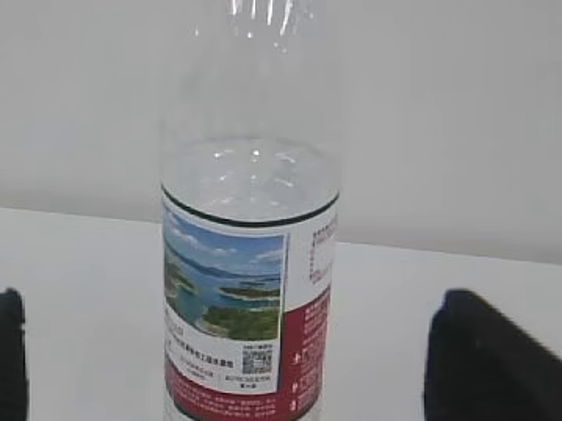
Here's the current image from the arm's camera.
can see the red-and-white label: yes
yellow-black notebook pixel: no yellow-black notebook in view
